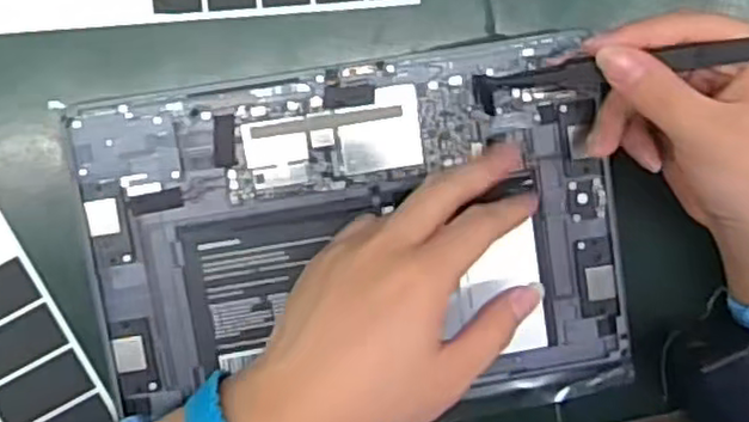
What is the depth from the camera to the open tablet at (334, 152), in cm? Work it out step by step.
Edge pixels: (95, 287), (616, 205)
Physical size across the view ≈ 25.7 cm
Size in pixels = √((616 − 95)² + (287 − 205)²) = 527 px
Focal length ≈ 790 px
Distance from the camera = focal length × physical size / size in pixels = 790 × 25.7 / 527 = 38.5 cm
